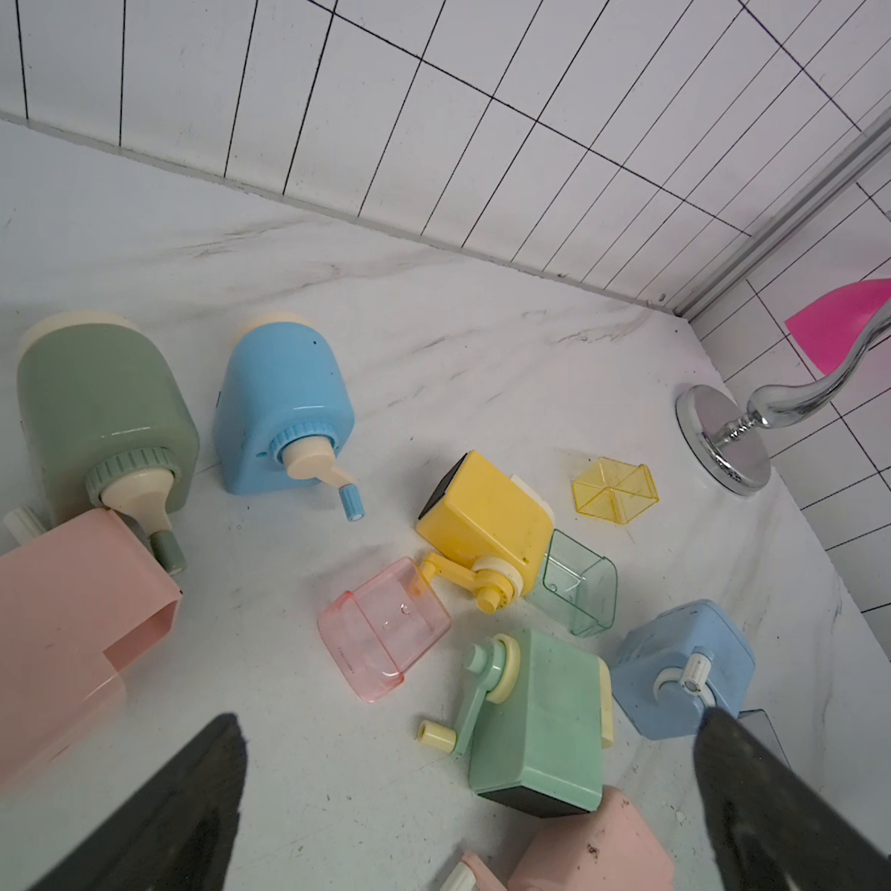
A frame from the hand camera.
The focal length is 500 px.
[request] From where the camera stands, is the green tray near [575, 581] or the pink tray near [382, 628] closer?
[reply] The pink tray.
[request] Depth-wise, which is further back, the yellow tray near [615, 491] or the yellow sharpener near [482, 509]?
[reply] The yellow tray.
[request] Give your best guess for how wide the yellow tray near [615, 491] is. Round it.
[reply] Around 7 centimeters.
